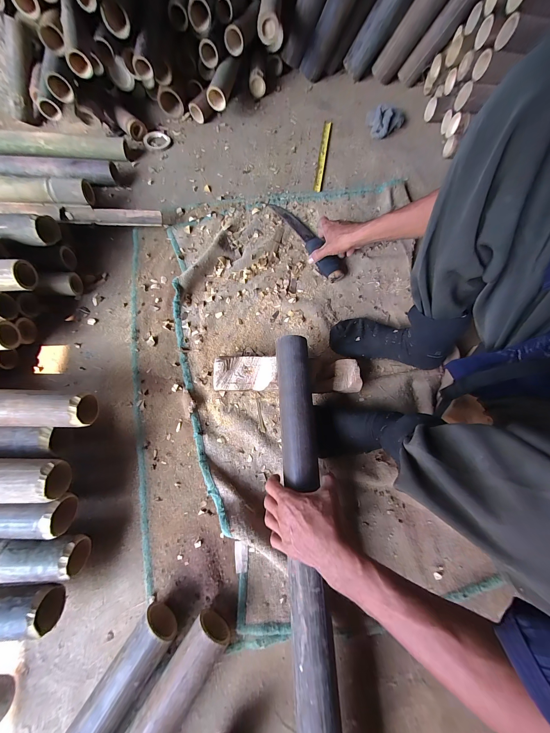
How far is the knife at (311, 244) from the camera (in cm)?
66.4
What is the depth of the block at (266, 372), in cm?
54.7
